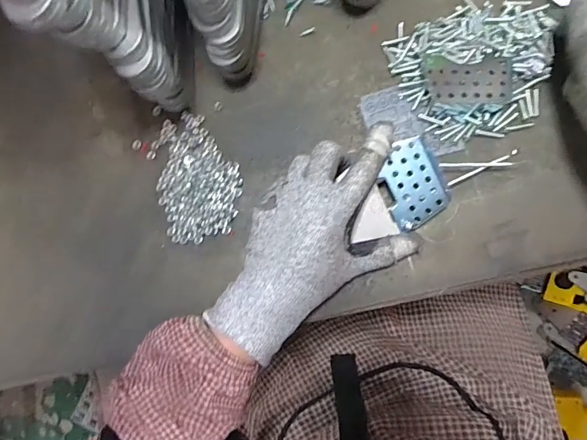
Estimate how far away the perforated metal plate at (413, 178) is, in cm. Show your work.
Endpoints: (394, 142), (427, 222)
Real size: about 6.8 cm
Size in pixels = sqrt((427 - 394)^2 + (222 - 142)^2) = 87 px
Focal length: about 410 px
Distance = focal length * real size / size in pixels = 410 * 6.8 / 87 = 32.0 cm
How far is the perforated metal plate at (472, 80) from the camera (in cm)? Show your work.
Endpoints: (425, 79), (511, 79)
Real size: about 7.1 cm
Size in pixels = 511 - 425 = 86 px
Distance = focal length * real size / size in pixels = 410 * 7.1 / 86 = 33.8 cm
